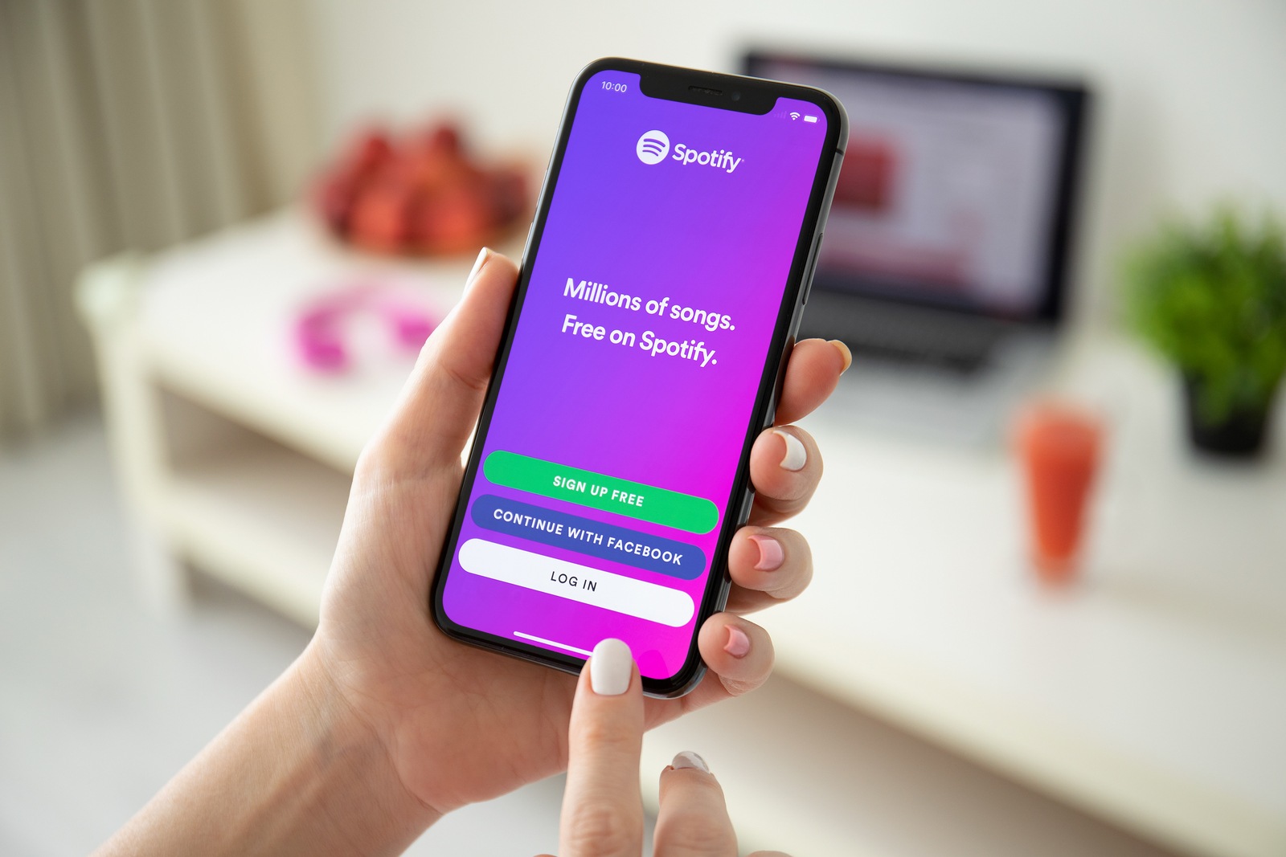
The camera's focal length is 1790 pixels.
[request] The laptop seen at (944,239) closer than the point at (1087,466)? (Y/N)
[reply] N
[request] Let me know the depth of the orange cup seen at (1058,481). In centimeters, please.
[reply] 124.8 centimeters
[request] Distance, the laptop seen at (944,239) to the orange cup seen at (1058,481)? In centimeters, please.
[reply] 35.9 centimeters
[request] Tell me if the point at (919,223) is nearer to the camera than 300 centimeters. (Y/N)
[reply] Y
